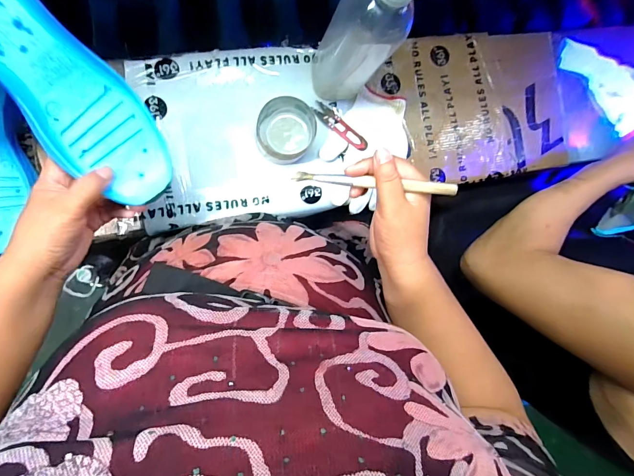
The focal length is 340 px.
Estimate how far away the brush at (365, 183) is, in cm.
32.8
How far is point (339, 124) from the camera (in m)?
0.520
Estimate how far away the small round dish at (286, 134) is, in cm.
49.2
